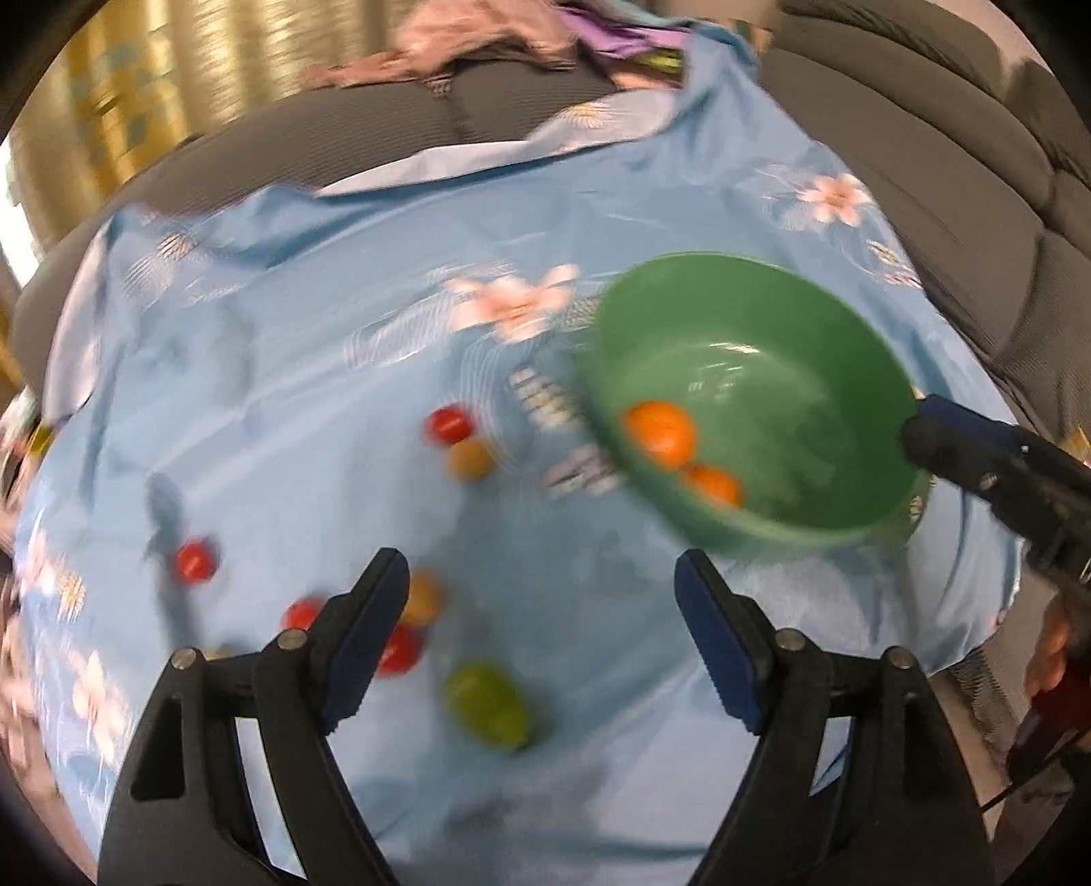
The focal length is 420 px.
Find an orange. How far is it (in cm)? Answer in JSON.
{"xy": [656, 426], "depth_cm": 21.1}
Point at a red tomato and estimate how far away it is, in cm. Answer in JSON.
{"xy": [399, 656], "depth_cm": 16.6}
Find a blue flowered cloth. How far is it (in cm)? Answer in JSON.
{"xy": [251, 364], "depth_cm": 27.6}
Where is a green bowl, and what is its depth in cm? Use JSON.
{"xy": [797, 398], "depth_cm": 26.1}
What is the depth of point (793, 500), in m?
0.223
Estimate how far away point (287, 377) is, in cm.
25.1
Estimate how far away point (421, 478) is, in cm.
24.1
